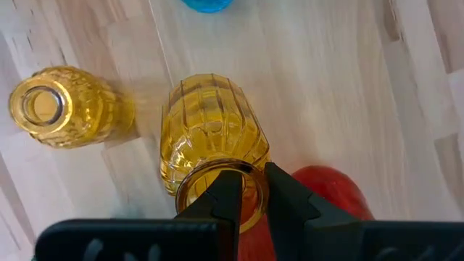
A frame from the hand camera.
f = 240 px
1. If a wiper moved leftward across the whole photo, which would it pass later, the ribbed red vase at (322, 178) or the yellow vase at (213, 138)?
the yellow vase
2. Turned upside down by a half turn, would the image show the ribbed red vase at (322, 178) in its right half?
no
